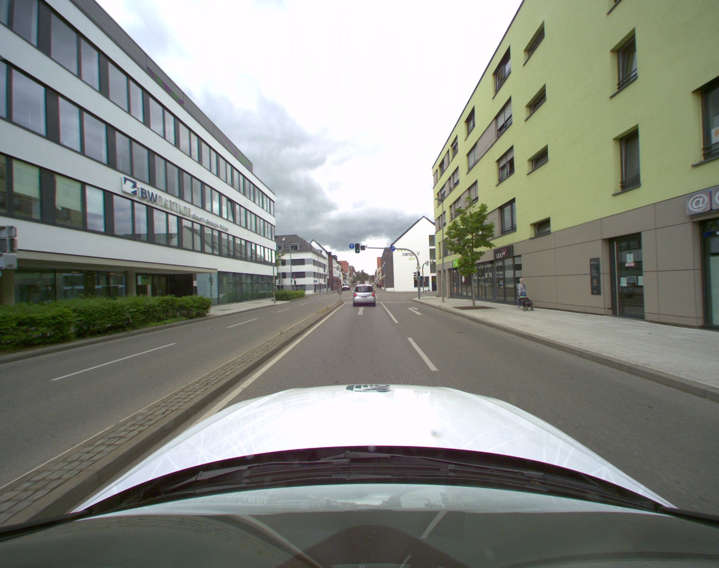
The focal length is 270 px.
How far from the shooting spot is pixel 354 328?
921 centimetres

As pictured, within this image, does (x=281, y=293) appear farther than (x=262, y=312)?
Yes

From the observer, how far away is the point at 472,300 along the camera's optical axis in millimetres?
21027

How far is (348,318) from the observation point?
12319 millimetres

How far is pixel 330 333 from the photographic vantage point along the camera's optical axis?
27.9 feet

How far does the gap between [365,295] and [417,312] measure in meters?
5.32

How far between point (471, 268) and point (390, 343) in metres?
9.81

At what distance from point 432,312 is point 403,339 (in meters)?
7.90

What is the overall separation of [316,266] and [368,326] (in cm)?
5482

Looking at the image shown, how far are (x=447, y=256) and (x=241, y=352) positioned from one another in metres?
25.9

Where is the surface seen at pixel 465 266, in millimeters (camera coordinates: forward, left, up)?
(15380, -5779, 911)

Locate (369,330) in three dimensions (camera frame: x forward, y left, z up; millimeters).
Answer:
(8872, -162, -1567)

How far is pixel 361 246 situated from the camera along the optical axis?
2913 centimetres

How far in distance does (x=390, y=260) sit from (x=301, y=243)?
20.1 meters

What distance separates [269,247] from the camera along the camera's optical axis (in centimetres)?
3780

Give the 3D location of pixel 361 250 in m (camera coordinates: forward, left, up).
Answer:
(29.17, 0.29, 3.47)

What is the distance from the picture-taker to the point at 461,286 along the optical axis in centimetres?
2543

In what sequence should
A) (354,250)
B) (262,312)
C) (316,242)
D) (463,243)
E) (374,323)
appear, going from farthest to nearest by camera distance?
(316,242) → (354,250) → (262,312) → (463,243) → (374,323)

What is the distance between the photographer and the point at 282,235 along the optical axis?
2456 inches

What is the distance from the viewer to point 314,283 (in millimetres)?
60428

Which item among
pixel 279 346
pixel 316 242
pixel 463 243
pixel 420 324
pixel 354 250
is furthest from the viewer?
pixel 316 242

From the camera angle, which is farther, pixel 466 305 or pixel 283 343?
pixel 466 305

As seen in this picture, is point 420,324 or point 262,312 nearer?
point 420,324
